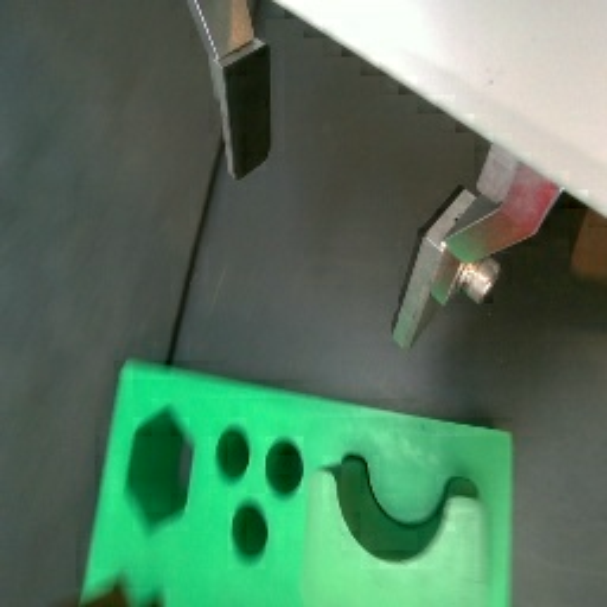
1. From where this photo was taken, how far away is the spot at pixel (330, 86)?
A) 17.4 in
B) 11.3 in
B)
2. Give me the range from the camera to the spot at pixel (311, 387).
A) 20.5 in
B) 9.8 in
B)
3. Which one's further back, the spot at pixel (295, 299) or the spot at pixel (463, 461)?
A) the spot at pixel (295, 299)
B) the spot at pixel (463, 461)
A)
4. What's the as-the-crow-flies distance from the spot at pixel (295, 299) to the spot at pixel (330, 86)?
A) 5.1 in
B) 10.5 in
A)
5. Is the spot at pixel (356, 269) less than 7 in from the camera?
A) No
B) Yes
A)
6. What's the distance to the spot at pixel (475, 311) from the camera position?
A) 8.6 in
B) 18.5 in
A)
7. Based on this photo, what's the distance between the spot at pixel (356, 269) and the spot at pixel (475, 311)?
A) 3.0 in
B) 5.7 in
A)
